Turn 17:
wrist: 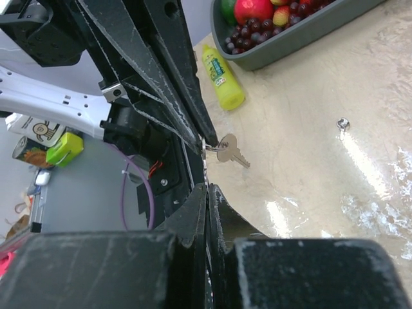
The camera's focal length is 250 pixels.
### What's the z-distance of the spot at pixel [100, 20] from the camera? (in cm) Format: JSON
{"value_cm": 13.2}

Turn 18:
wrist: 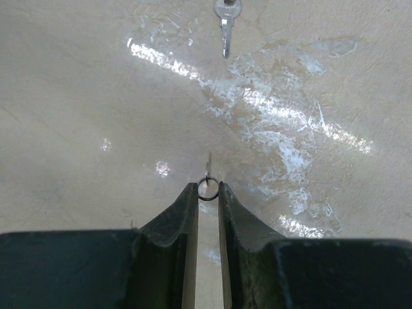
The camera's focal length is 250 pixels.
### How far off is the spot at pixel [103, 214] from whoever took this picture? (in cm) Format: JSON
{"value_cm": 22.2}

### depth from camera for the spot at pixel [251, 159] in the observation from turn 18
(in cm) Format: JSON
{"value_cm": 20.0}

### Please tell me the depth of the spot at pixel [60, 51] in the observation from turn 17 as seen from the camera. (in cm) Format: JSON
{"value_cm": 24.4}

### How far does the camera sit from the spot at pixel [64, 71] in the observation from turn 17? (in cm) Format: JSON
{"value_cm": 65.6}

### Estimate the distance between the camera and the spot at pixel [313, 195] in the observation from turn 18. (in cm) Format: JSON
{"value_cm": 19.8}

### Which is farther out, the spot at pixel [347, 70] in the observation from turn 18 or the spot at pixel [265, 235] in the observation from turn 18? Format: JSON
{"value": "spot at pixel [347, 70] in the observation from turn 18"}

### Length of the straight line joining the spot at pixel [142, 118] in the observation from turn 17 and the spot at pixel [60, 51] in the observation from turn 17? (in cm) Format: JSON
{"value_cm": 21.4}

